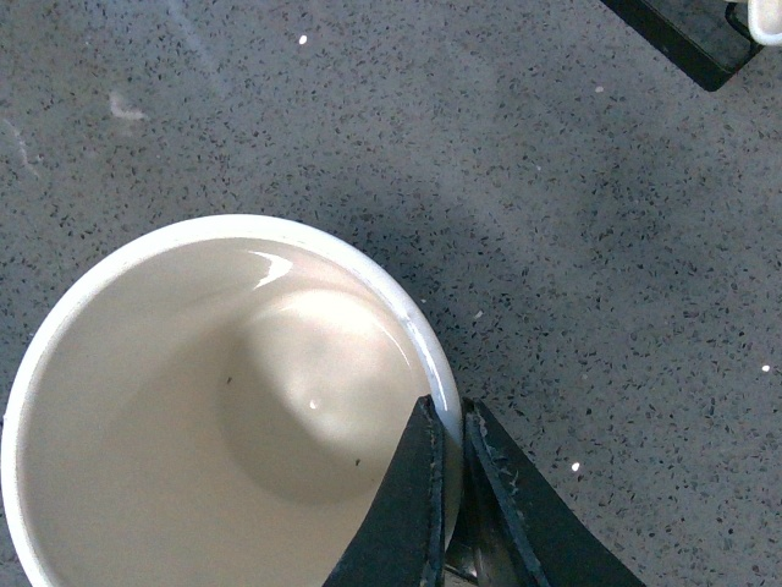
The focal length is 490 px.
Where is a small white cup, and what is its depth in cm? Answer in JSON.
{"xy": [215, 391], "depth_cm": 15.6}
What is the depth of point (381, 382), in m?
0.162
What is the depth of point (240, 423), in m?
0.159
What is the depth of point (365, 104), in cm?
22.3
